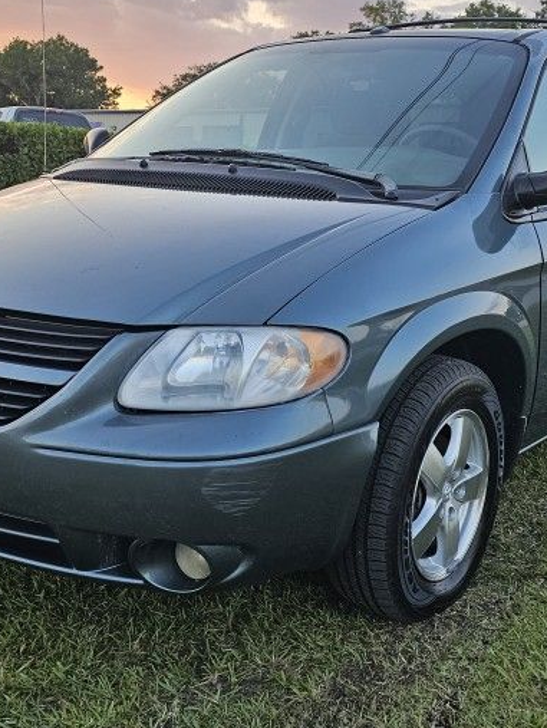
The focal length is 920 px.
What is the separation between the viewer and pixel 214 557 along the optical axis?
6.84 ft

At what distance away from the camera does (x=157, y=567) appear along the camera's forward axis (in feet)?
6.97

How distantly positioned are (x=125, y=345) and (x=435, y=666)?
1132 mm

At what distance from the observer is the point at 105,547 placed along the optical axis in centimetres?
211

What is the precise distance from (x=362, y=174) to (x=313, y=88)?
73 centimetres

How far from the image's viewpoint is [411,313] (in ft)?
7.54

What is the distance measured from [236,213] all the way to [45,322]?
65 cm

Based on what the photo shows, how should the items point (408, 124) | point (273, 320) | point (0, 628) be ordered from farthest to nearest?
point (408, 124) → point (0, 628) → point (273, 320)

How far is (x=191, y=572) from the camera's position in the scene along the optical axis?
213 centimetres

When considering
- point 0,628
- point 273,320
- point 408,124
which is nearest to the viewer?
point 273,320

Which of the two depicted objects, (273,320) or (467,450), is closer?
(273,320)

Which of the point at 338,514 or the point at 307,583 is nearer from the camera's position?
the point at 338,514

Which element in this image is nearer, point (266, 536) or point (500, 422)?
point (266, 536)

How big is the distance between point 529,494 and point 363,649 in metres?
1.31

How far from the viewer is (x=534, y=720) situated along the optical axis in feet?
7.08

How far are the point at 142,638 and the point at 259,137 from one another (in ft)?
5.59

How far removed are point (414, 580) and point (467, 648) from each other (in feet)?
0.71

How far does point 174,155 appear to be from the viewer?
3.20 metres

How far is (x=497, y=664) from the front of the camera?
2385 mm

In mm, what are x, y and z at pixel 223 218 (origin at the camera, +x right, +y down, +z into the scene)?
(-136, -395, 2481)

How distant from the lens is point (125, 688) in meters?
2.26

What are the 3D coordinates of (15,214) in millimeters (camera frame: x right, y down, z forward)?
(-762, -444, 2727)

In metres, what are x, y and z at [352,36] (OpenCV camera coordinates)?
(0.32, -1.32, 3.60)
